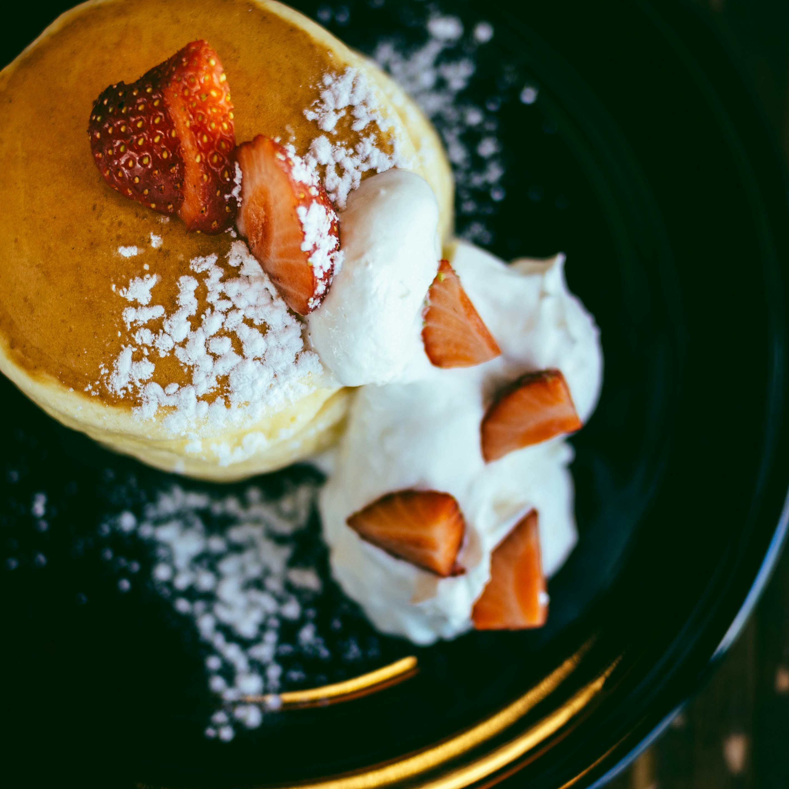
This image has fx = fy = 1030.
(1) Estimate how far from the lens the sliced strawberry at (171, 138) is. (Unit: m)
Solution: 0.205 meters
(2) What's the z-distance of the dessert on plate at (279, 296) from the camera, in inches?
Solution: 8.6 inches
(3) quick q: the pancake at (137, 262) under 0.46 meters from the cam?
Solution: yes
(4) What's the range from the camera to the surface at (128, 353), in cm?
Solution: 22.2 centimeters
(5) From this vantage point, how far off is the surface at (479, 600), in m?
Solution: 0.246 meters
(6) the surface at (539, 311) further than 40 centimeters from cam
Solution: no
